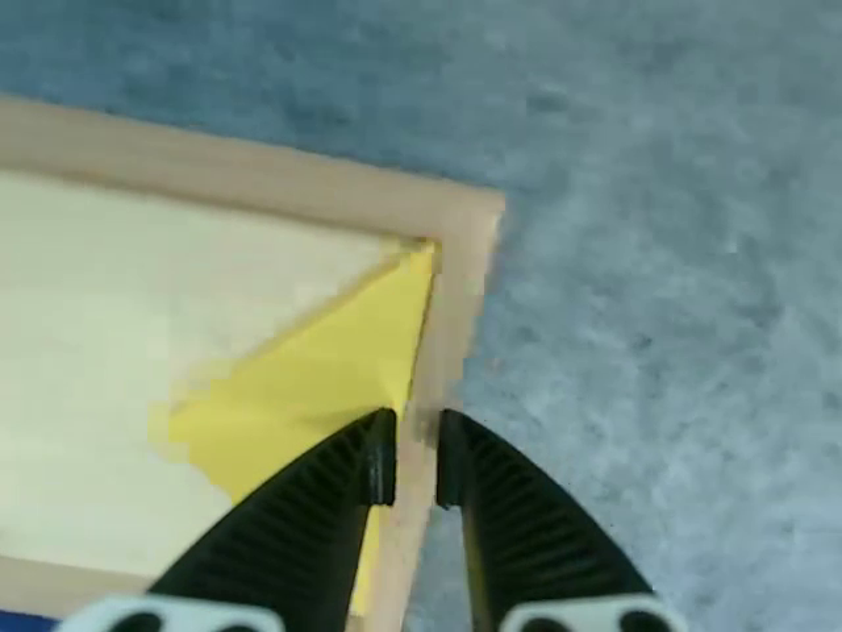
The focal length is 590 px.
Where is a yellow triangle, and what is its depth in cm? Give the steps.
Location: (344, 365)
Opposite edges: (293, 331), (351, 418)
Size in the image = √((351 - 293)² + (418 - 331)²) = 105 px
Actual size ≈ 2.1 cm
Depth = focal length × actual size / size in the image = 590 × 2.1 / 105 = 11.8 cm
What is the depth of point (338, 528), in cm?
9.1
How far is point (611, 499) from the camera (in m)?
0.134
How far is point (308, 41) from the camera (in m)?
0.096
